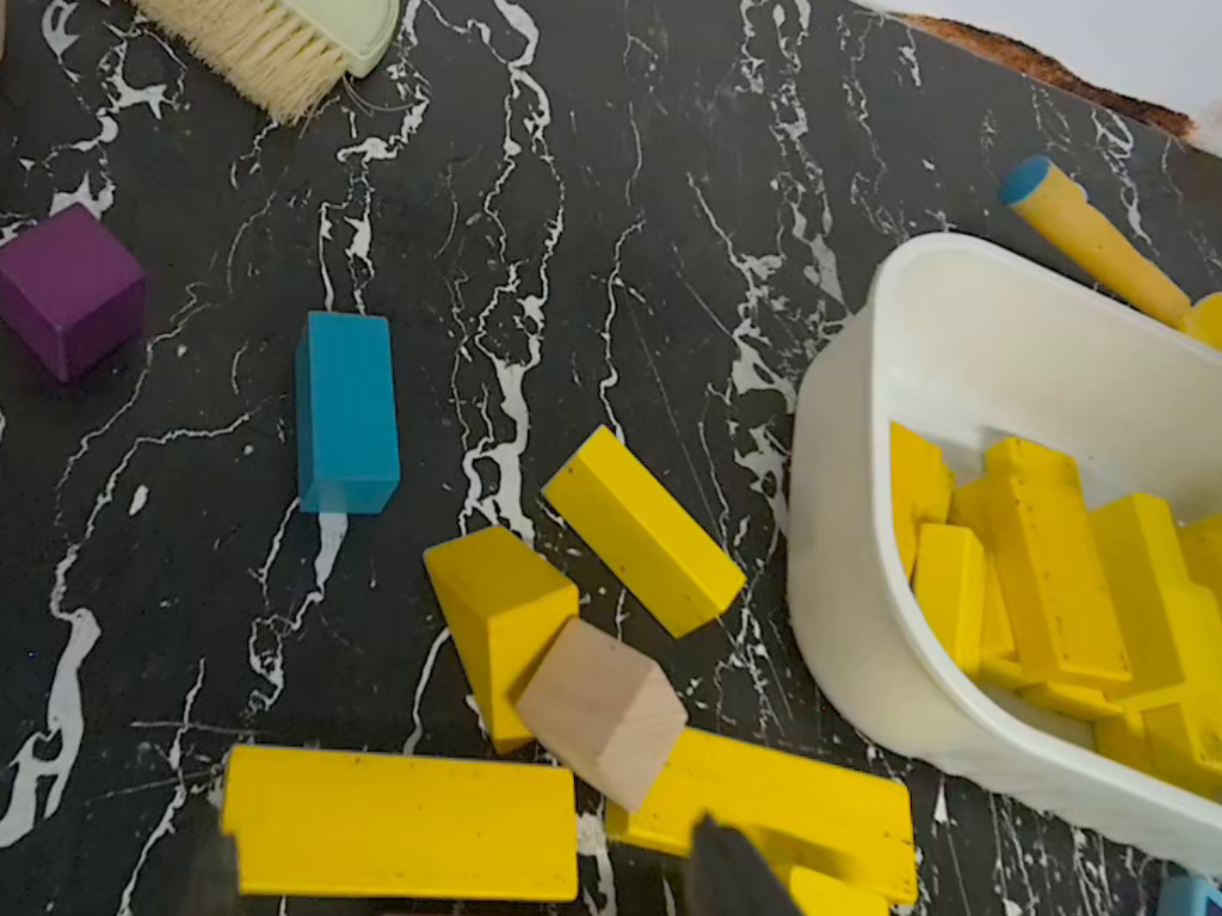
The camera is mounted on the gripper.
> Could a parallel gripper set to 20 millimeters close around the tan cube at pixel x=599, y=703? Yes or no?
No.
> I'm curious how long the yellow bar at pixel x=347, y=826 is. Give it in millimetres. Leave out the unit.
89
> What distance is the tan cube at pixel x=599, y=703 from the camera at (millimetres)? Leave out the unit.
239
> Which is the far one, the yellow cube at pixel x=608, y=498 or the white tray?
white tray
